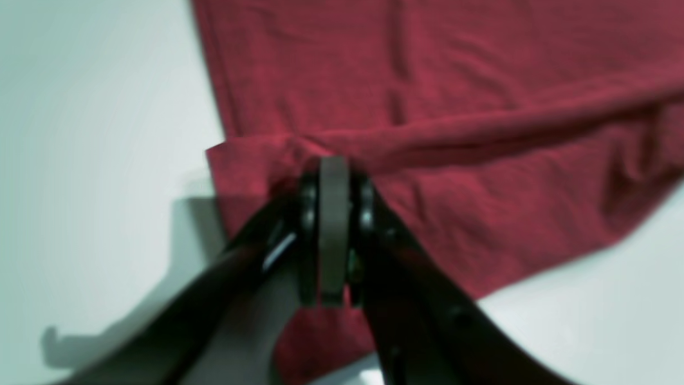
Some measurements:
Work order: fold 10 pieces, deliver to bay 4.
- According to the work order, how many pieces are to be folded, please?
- 10 pieces
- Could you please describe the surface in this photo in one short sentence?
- It is a smooth, plain surface in a pale white tone with a slight greenish tint.
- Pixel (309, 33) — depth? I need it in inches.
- 8 inches.
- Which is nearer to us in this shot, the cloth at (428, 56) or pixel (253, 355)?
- Pixel (253, 355).
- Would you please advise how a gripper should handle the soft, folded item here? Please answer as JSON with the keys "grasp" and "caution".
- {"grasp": "pinch a raised fold or an edge and lift slowly", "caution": "it is flexible and may bunch up or unfold as it moves"}
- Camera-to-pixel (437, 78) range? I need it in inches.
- 7 inches.
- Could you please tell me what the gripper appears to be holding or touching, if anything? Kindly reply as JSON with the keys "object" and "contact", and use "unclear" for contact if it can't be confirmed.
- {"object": "dark red cloth", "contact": "unclear"}
